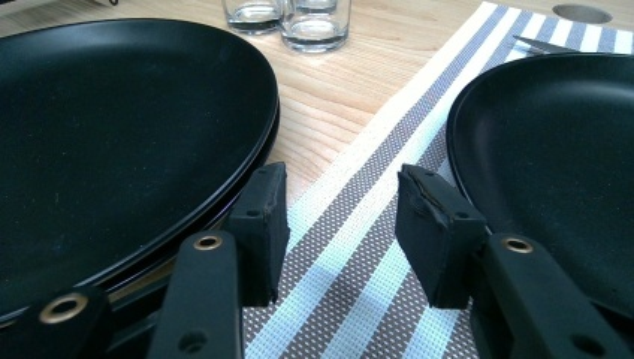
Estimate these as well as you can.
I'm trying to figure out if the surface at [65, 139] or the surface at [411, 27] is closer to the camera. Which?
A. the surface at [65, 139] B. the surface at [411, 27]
A
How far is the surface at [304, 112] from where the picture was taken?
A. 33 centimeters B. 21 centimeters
B
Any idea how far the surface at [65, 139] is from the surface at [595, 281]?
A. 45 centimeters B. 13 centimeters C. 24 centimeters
C
